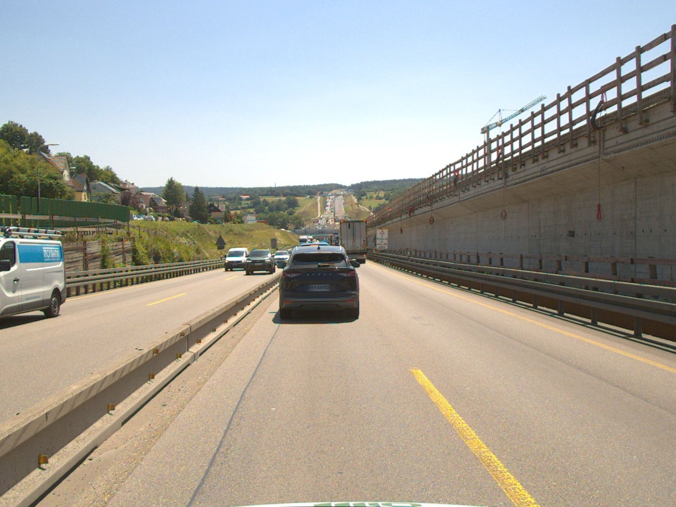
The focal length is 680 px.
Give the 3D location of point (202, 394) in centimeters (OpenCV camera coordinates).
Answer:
(-147, 146, 739)

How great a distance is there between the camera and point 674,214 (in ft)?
58.2

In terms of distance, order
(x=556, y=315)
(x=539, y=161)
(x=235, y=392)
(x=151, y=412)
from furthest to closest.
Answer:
(x=539, y=161) → (x=556, y=315) → (x=235, y=392) → (x=151, y=412)

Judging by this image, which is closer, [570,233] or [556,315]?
[556,315]

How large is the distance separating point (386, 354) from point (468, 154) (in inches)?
1102

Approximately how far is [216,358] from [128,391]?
346 centimetres

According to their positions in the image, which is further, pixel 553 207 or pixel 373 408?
pixel 553 207

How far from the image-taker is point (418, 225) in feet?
209

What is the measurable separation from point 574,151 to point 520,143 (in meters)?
5.24

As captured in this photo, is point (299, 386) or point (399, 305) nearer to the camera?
point (299, 386)

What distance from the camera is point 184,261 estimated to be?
56337 millimetres

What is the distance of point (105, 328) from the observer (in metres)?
14.5

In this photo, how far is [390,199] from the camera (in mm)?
77665

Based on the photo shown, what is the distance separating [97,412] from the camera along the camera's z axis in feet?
18.2

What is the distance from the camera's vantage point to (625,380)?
8.09 metres

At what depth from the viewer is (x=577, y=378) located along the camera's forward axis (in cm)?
822

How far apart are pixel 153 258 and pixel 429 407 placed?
134 ft

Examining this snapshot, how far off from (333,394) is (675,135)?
12.0 m

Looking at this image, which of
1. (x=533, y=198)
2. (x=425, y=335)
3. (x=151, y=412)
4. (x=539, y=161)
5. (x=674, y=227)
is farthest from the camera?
(x=533, y=198)

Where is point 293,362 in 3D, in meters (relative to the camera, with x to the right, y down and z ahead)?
(-0.62, 1.44, 9.43)

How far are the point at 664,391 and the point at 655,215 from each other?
491 inches

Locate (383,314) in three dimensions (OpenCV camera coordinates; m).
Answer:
(1.09, 1.38, 16.22)

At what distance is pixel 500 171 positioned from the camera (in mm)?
30200
